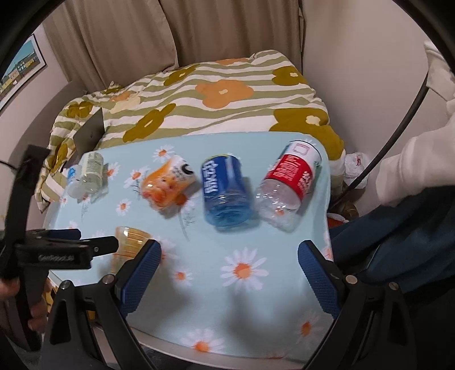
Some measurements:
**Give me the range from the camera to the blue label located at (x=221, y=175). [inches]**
about 9.0 inches

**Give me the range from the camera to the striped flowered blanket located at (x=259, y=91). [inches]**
about 28.6 inches

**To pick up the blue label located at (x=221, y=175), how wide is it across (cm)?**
about 5.4 centimeters

